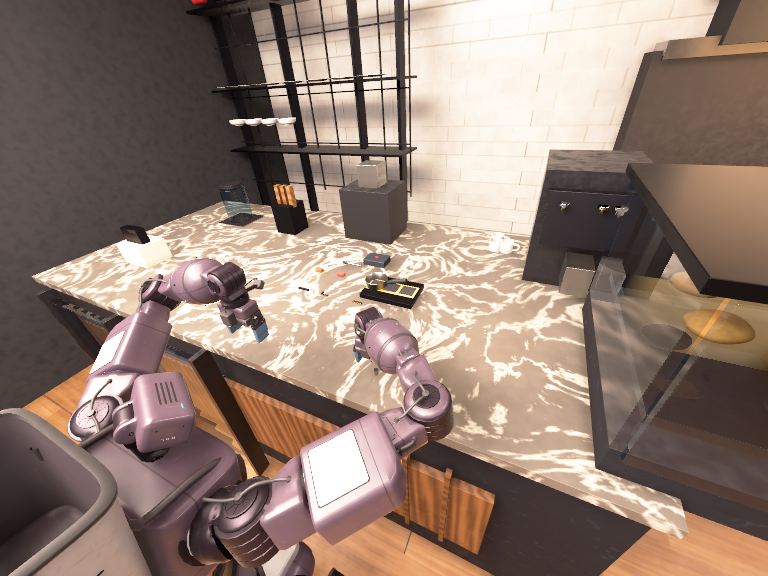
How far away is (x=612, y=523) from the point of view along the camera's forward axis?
2.674ft

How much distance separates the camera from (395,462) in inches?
20.78

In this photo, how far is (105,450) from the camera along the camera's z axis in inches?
23.69

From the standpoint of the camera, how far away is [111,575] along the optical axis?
0.42 metres

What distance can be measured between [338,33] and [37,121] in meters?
2.54

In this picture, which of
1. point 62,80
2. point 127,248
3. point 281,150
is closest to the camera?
point 127,248

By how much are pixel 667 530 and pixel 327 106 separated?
401.2 cm

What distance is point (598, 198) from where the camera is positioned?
1151 mm

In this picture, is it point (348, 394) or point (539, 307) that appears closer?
point (348, 394)

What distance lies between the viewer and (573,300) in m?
1.34

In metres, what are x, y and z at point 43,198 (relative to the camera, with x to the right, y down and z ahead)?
(-2.406, -0.632, 2.163)

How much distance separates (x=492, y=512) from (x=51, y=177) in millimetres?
3348

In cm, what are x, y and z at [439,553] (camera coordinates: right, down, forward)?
(26.0, 124.3, 143.4)

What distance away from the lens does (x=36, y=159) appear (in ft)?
6.88

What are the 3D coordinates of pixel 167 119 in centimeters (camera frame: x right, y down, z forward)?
(-195.7, -152.3, 276.7)

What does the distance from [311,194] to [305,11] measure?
174.3 centimetres

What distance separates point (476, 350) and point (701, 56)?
2447 millimetres

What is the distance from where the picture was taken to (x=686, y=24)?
6.840ft

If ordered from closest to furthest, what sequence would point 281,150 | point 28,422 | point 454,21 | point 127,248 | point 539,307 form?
1. point 28,422
2. point 539,307
3. point 127,248
4. point 454,21
5. point 281,150

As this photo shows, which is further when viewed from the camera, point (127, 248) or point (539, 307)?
point (127, 248)

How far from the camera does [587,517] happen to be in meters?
0.85

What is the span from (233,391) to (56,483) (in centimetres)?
88.3
